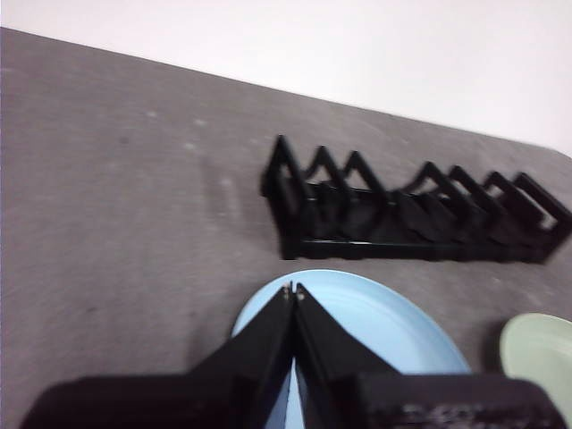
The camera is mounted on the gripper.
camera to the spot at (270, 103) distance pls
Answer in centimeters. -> Roughly 71.4 centimetres.
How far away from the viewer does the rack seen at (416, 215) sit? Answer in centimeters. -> Depth: 52.3 centimetres.
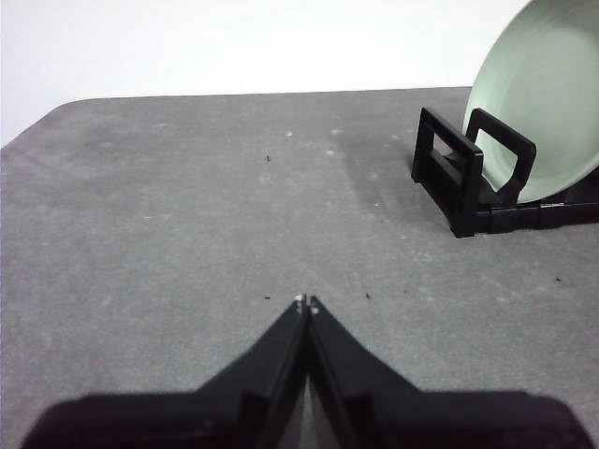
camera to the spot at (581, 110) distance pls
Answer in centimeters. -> Roughly 35.4 centimetres.
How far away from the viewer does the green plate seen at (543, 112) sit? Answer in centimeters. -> Depth: 39.4 centimetres.
